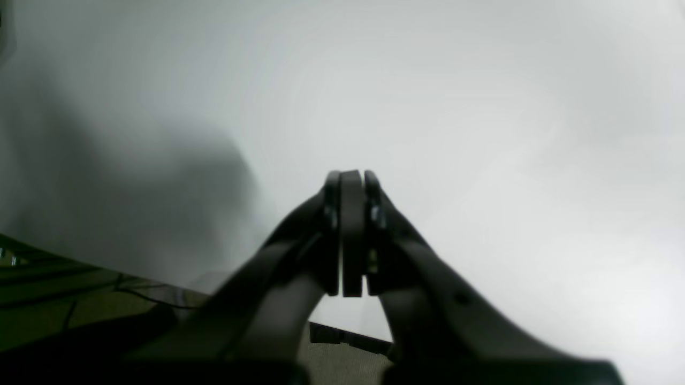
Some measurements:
Q: Is it the spot at (670, 66) or the spot at (123, 162) that's closer to the camera?
A: The spot at (670, 66).
Q: What's the depth of the spot at (129, 78) in this frame?
A: Approximately 235 mm.
Q: Please report the distance between the lens and the spot at (603, 338).
A: Approximately 166 mm.
Q: Find the depth of the spot at (318, 106).
A: Approximately 202 mm.
Q: Find out if the spot at (185, 281) is farther than 100 mm from the camera
Answer yes or no.
A: Yes.
Q: Please report the distance between the lens and the spot at (352, 70).
A: Approximately 199 mm.
